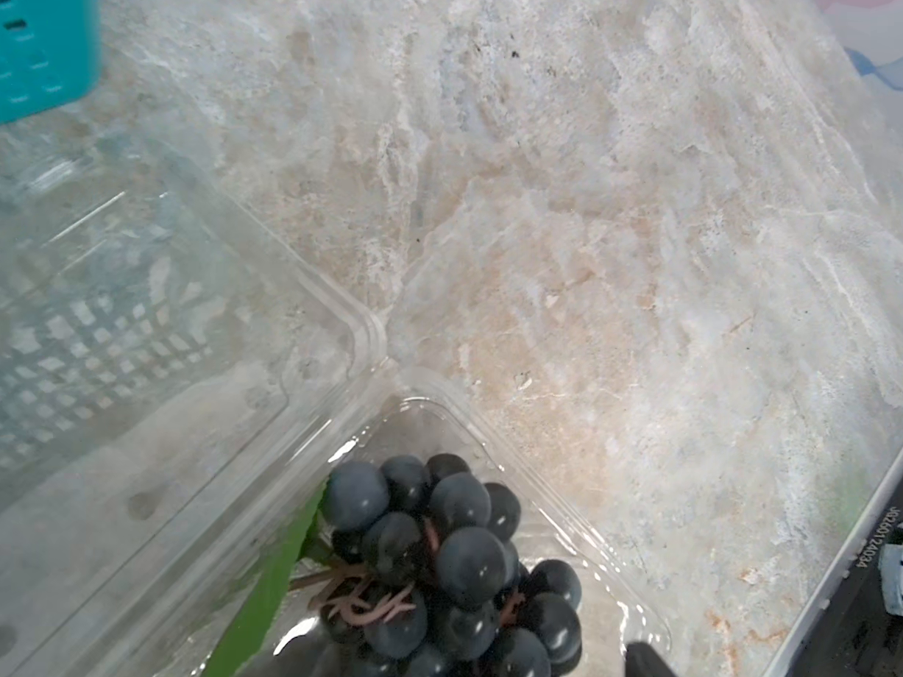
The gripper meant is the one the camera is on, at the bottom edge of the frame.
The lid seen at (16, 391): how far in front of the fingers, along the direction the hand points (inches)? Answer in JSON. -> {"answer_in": 3.3}
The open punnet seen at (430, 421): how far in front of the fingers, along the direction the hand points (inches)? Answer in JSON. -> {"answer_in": 4.7}
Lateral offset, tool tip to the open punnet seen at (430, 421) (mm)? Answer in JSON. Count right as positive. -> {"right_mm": -23}
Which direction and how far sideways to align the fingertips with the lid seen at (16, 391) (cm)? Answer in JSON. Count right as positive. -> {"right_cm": -15.6}
